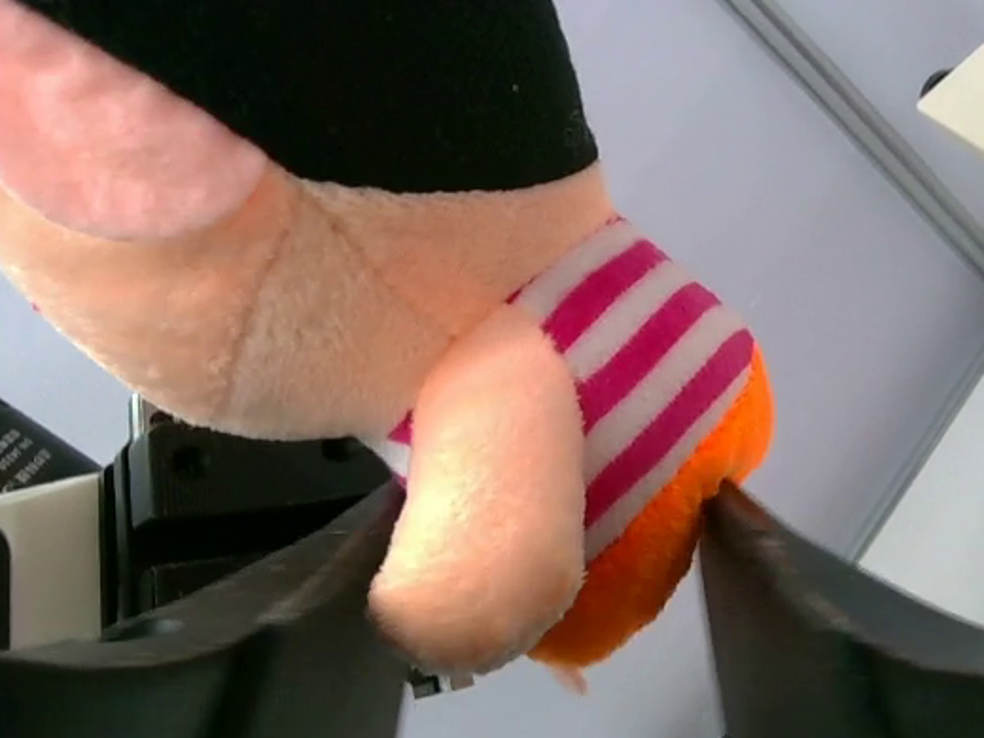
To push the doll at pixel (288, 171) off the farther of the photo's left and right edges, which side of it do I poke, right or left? left
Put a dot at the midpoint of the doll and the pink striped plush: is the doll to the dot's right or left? left
